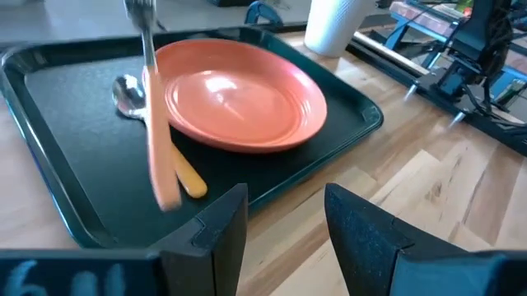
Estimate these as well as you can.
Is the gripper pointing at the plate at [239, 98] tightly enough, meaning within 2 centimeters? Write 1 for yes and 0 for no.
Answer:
0
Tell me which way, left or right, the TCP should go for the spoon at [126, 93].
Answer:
My answer: left.
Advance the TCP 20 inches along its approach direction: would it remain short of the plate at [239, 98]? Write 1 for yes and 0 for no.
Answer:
0
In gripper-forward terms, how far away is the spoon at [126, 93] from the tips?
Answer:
24.0 centimeters along the approach axis.
